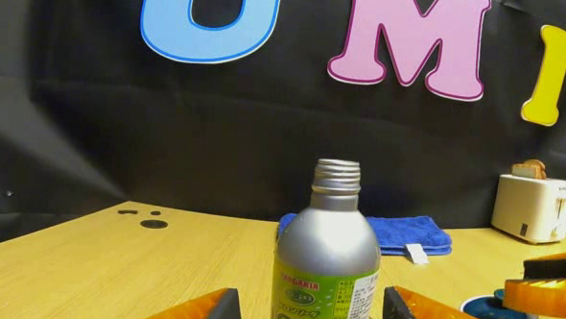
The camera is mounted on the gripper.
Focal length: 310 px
Need the closer of the spot at pixel column 347, row 139 and the spot at pixel column 448, row 255 to the camera. Tell me briefly. Answer: The spot at pixel column 448, row 255 is closer.
Need the closer of the spot at pixel column 185, row 69 and the spot at pixel column 228, row 276 to the camera. Tell me briefly. Answer: The spot at pixel column 228, row 276 is closer.
Need the closer of the spot at pixel column 393, row 292 and the spot at pixel column 274, row 69 to the camera. Tell me briefly. Answer: The spot at pixel column 393, row 292 is closer.
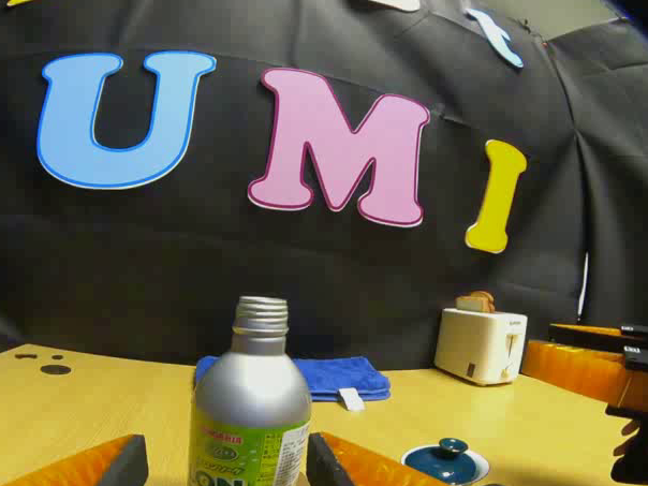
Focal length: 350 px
Need the closer of the spot at pixel column 445, row 233 and the spot at pixel column 106, row 155 to the camera. Tell me briefly. Answer: The spot at pixel column 106, row 155 is closer.
Need the closer of the spot at pixel column 79, row 274 and the spot at pixel column 300, row 293 to the camera. Tell me briefly. Answer: The spot at pixel column 79, row 274 is closer.
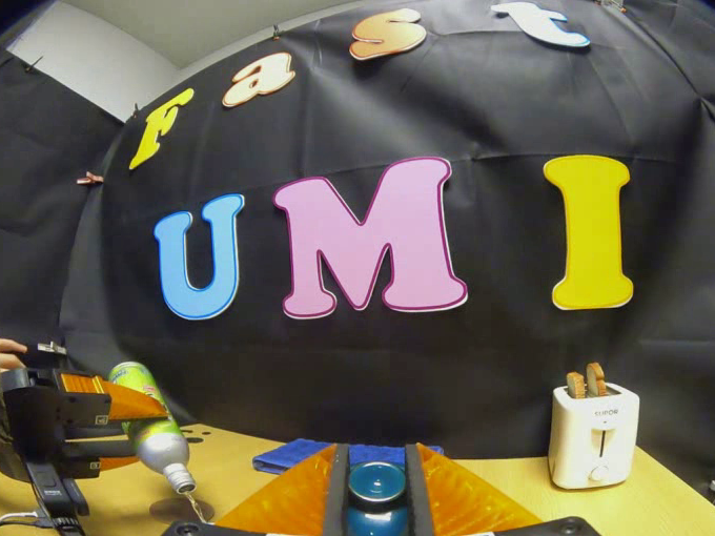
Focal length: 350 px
Need the closer of the teacup lid seen at column 378, row 481 and the spot at pixel column 583, row 461 to the camera. Tell me briefly. Answer: The teacup lid seen at column 378, row 481 is closer.
Need the closer of the spot at pixel column 107, row 366 and the spot at pixel column 519, row 437 to the camera. Tell me briefly. Answer: The spot at pixel column 519, row 437 is closer.
